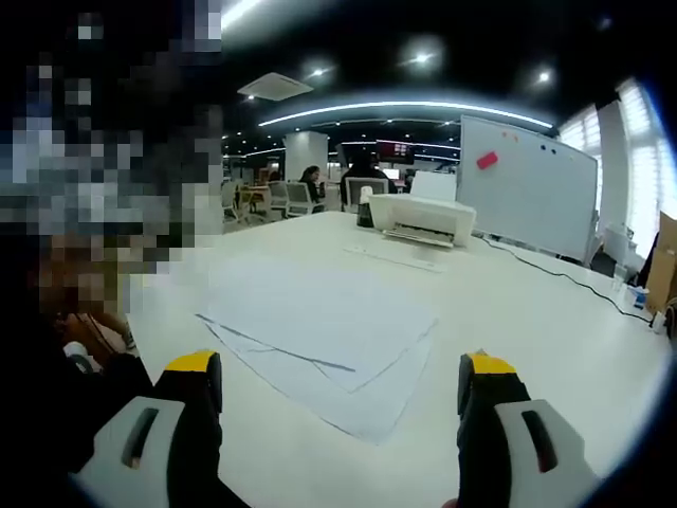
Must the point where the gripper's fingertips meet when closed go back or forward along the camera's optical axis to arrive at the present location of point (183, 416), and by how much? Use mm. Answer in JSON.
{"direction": "back", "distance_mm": 81}

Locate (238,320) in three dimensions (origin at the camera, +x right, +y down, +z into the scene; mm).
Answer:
(-157, 97, 310)

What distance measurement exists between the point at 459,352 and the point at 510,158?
104.8 cm

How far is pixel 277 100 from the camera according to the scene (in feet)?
10.180

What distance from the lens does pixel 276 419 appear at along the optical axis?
0.166 m

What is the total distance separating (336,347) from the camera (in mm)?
275

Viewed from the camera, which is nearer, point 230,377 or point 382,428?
point 382,428

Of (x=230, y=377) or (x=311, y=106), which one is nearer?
(x=230, y=377)

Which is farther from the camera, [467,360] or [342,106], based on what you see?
[342,106]

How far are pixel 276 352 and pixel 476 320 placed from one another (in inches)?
12.85

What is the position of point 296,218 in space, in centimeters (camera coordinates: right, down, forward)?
(-21.3, -19.0, 107.4)

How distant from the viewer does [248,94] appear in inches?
106.89

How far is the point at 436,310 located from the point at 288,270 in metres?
0.324

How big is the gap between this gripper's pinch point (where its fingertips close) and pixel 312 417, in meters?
0.115

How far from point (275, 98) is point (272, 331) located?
4.078 metres

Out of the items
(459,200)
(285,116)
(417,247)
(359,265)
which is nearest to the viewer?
(359,265)

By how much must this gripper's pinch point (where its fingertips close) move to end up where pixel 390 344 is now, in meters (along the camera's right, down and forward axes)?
(0.058, 0.063, 0.154)

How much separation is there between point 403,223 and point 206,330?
0.781 metres

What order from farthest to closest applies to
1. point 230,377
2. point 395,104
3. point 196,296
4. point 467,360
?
point 395,104 → point 196,296 → point 230,377 → point 467,360

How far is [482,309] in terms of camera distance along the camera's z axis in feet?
1.169

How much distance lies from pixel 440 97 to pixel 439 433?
4.407 metres

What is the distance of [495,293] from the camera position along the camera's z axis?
413mm

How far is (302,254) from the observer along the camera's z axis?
0.598 metres

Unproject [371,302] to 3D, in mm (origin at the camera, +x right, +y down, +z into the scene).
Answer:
(56, 79, 385)

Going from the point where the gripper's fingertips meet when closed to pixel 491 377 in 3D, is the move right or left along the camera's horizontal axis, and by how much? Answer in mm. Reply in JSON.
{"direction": "right", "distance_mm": 55}

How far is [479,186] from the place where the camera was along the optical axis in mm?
901

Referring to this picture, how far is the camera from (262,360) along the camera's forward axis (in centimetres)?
24.0
